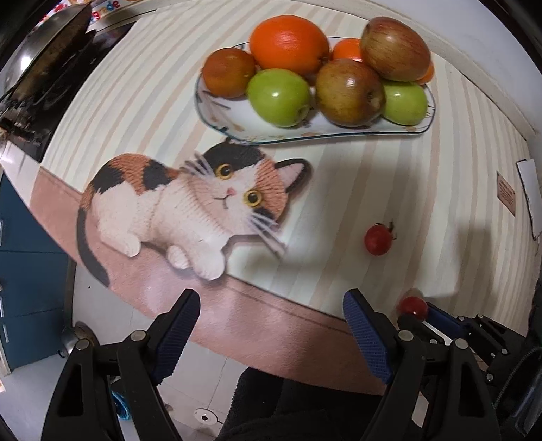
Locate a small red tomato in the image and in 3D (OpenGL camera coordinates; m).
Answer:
(413,307), at (0.133, -0.079, -0.156)

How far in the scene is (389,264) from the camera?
182 mm

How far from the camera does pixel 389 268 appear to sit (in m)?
0.181

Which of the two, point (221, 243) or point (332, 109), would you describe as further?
point (221, 243)

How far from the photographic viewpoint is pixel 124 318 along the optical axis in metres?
0.936

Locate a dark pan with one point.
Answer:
(50, 63)

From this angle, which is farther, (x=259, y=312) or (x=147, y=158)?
(x=147, y=158)

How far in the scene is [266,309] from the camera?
181mm

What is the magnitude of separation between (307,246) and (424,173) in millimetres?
159

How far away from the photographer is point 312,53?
15.1 centimetres

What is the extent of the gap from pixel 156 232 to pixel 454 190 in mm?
340

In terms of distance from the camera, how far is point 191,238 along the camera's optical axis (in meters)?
0.193

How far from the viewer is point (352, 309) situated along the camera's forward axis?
3.86 inches

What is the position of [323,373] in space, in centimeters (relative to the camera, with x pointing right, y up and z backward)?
(5.2, -15.0, -16.9)

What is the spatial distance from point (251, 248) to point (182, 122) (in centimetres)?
16.2

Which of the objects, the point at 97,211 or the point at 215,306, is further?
the point at 97,211

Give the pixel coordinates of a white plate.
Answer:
[233, 126]

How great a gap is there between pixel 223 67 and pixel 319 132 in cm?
10.7

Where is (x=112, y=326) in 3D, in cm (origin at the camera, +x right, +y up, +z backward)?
(-97.9, -63.5, -93.7)

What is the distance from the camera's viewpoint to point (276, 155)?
0.659 ft
